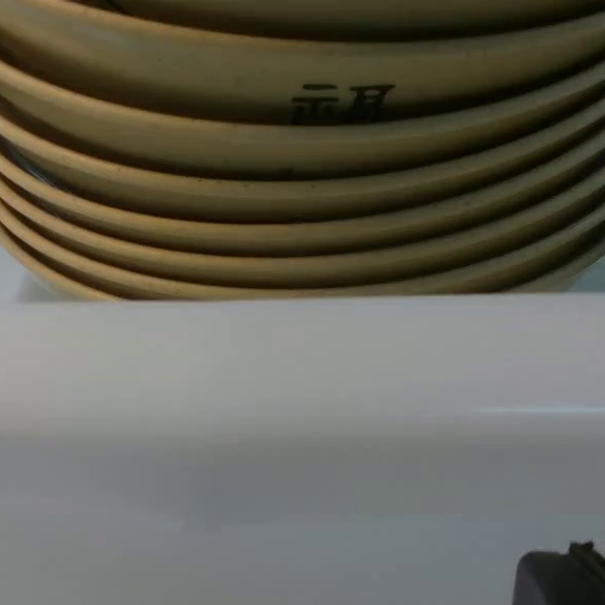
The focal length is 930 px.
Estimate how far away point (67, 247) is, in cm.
23.3
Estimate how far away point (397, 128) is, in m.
0.20
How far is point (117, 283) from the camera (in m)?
0.23
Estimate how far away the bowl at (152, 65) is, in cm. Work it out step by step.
Real size ≈ 12.6 cm
Edge pixels: (13, 62), (588, 62)
Size in pixels = 588 - 13 = 575 px
Depth = focal length * real size / size in pixels = 930 * 12.6 / 575 = 20.4 cm
